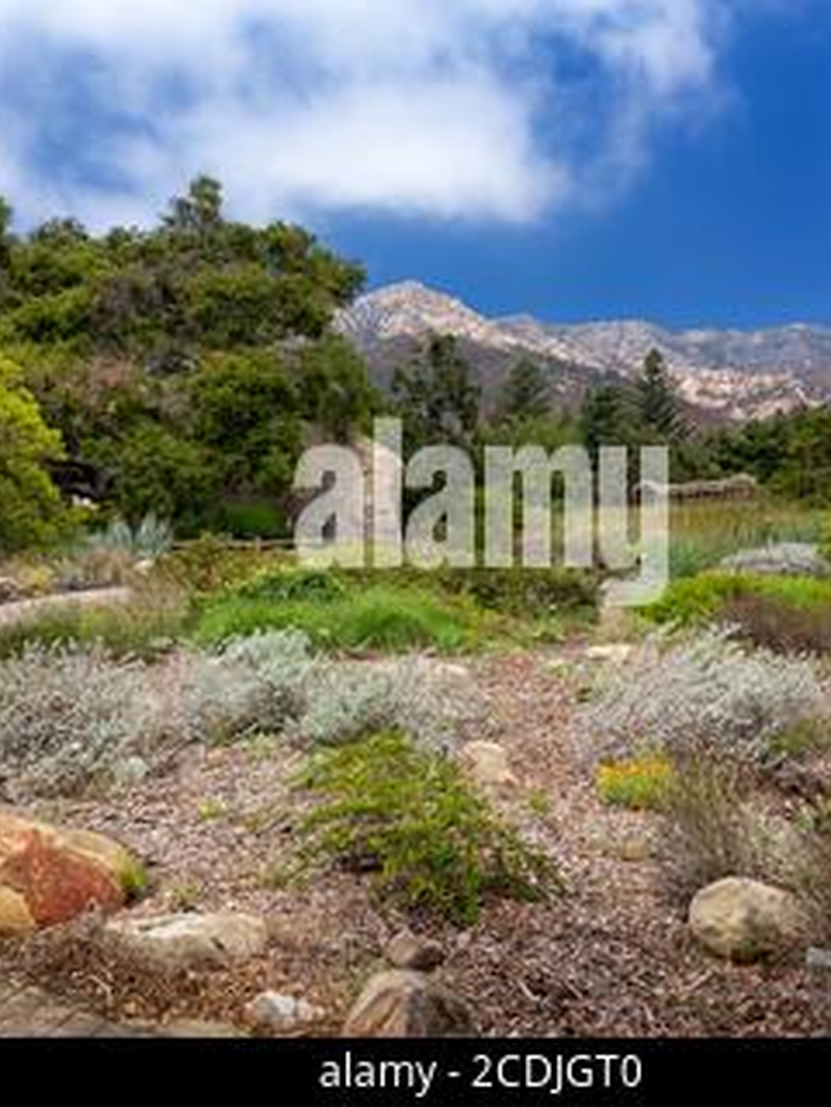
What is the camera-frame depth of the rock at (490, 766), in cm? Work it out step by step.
Edges: (459, 763), (512, 763)
Actual span across the line of sight ≈ 23.6 cm
Apparent span = 512 − 459 = 53 px
Focal length ≈ 1250 px
Distance from the camera = focal length × actual span / apparent span = 1250 × 23.6 / 53 = 556.6 cm
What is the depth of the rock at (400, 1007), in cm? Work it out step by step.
Edges: (341, 1027), (475, 1028)
Actual span across the line of sight ≈ 33.0 cm
Apparent span = √((475 − 341)² + (1028 − 1027)²) = 134 px
Distance from the camera = focal length × actual span / apparent span = 1250 × 33.0 / 134 = 307.8 cm
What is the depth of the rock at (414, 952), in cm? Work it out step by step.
Edges: (384, 948), (444, 957)
Actual span across the line of sight ≈ 17.2 cm
Apparent span = √((444 − 384)² + (957 − 948)²) = 61 px
Distance from the camera = focal length × actual span / apparent span = 1250 × 17.2 / 61 = 352.5 cm
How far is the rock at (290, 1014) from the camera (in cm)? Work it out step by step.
Edges: (244, 1005), (321, 1023)
Actual span across the line of sight ≈ 20.7 cm
Apparent span = √((321 − 244)² + (1023 − 1005)²) = 79 px
Distance from the camera = focal length × actual span / apparent span = 1250 × 20.7 / 79 = 327.5 cm
